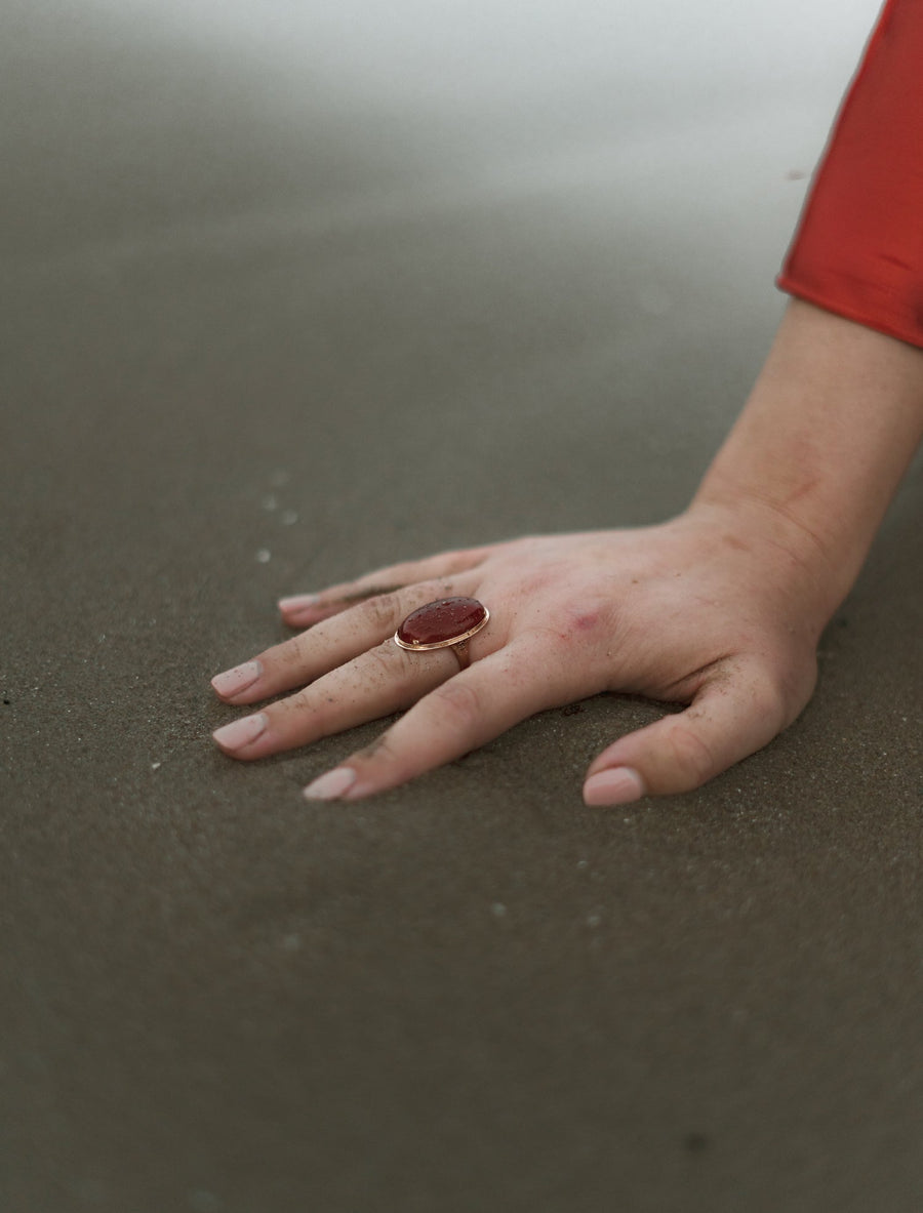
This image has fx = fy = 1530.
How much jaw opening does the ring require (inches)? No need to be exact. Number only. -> 1
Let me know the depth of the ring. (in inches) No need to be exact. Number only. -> 16
